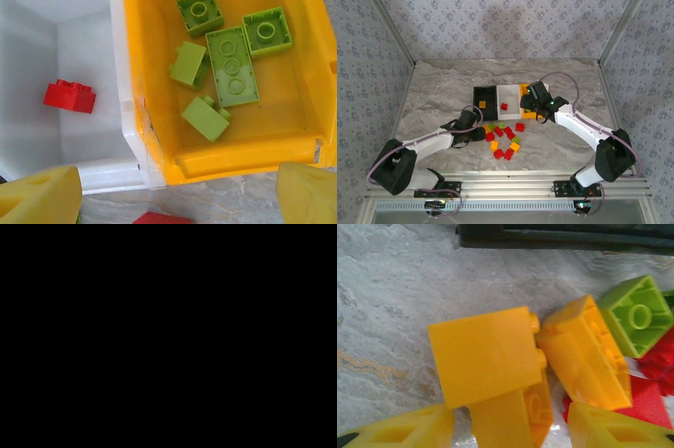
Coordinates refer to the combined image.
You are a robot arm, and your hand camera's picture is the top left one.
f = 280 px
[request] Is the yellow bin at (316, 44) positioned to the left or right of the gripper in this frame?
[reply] Going by the photo, right.
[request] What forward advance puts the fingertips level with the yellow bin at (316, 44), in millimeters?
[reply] Something like 80 mm.
